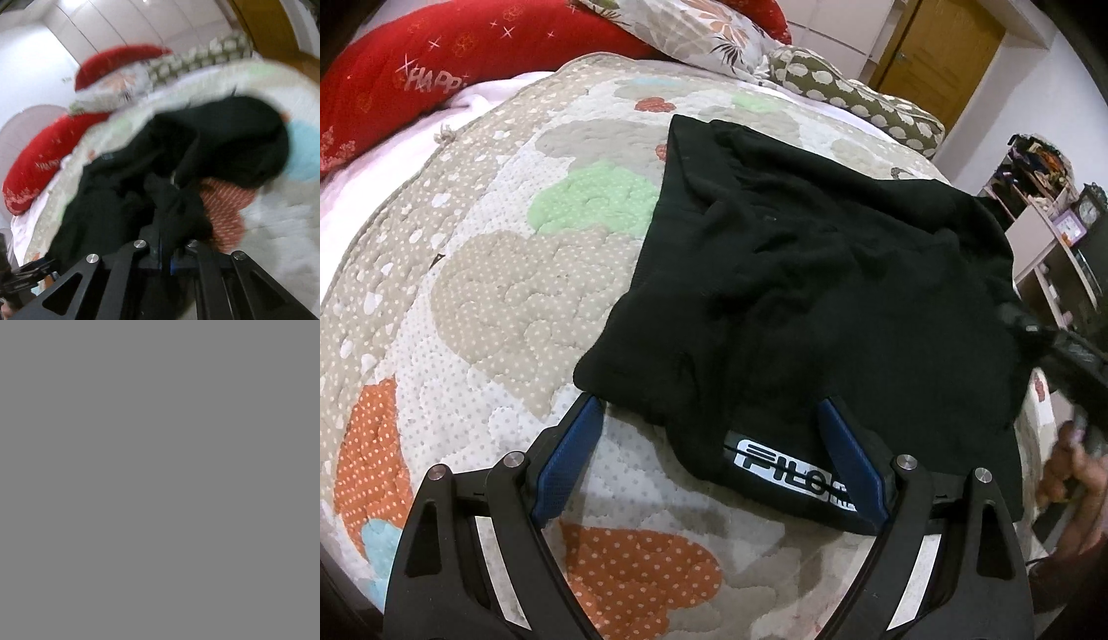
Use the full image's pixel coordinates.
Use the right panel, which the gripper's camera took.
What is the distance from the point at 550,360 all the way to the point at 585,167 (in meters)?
0.157

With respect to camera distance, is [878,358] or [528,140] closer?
[878,358]

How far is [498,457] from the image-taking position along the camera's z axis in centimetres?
9.1

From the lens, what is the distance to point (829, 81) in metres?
0.422

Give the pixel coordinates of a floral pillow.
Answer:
(694, 35)

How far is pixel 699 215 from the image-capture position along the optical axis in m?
0.177

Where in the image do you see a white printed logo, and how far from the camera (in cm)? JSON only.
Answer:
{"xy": [792, 465], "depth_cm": 10.2}

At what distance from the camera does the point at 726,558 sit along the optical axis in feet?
0.298

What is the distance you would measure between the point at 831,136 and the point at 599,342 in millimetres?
404

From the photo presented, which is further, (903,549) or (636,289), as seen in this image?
(636,289)

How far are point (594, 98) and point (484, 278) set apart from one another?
0.273 metres

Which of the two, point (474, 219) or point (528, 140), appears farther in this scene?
point (528, 140)

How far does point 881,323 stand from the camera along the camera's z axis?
0.483 ft

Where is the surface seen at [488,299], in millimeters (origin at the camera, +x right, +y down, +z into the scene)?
(-114, -12, 127)

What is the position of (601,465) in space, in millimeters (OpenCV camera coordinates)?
(-41, 54, 101)

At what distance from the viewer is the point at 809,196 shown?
8.07 inches

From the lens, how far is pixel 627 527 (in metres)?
0.090

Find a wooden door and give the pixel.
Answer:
(940, 53)

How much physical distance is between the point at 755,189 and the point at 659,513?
0.673 feet

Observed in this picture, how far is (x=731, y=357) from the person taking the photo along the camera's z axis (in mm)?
125
